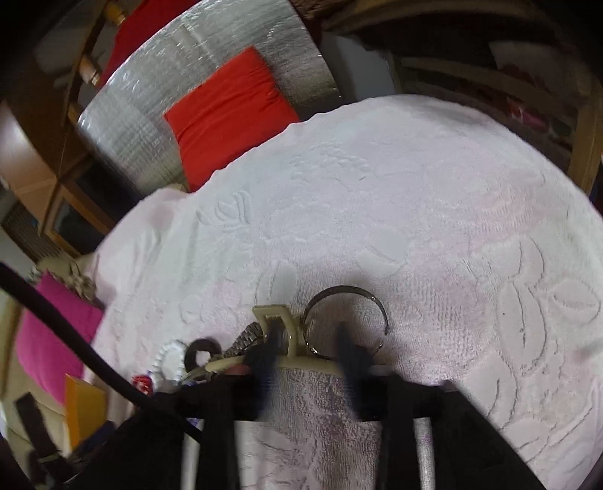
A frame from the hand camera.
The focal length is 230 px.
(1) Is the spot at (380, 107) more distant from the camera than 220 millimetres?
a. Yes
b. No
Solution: a
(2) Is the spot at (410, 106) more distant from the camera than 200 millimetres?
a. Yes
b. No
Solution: a
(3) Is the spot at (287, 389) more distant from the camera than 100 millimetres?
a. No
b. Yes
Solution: b
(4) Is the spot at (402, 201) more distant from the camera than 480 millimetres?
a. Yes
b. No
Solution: b
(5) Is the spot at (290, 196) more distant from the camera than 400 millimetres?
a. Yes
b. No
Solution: b
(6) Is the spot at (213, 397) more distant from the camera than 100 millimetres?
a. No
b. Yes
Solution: a
